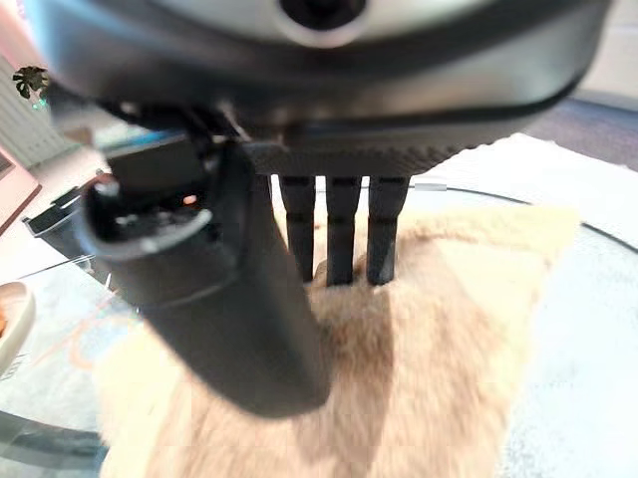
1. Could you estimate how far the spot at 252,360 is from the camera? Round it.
I'd say 7 cm.
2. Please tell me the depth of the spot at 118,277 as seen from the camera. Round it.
Maybe 5 cm.
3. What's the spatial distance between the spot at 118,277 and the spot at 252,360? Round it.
Somewhere around 4 cm.
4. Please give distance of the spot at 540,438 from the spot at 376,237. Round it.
The distance is about 11 cm.
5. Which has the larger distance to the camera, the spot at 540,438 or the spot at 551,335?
The spot at 551,335 is the farther one.
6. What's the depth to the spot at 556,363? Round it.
About 14 cm.
